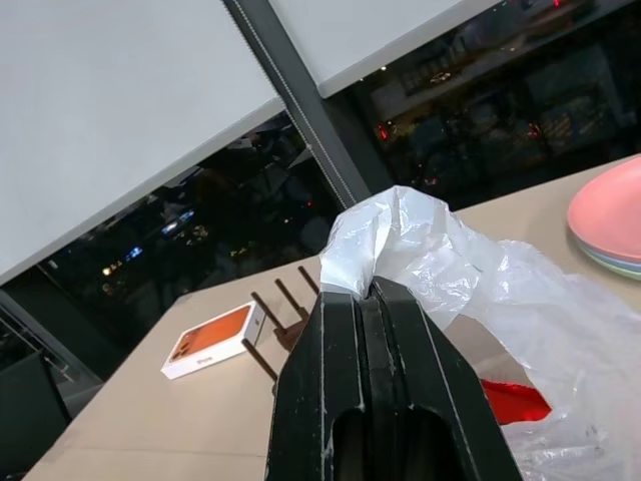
| extra depth of point column 377, row 22 over point column 353, row 303 | 61 centimetres |
| nearest pick (point column 478, row 277, point column 402, row 449) | Point column 402, row 449 |
| lens-to-point column 407, row 25 distance | 68 centimetres |
| distance between point column 377, row 22 and point column 407, row 25 | 5 centimetres |
